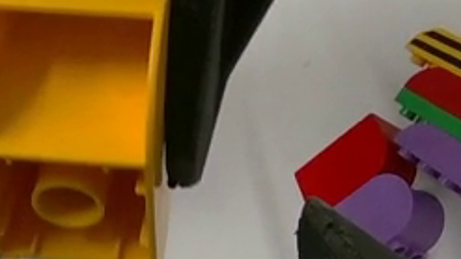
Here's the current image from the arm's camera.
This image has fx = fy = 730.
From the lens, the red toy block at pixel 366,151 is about 17 in away.
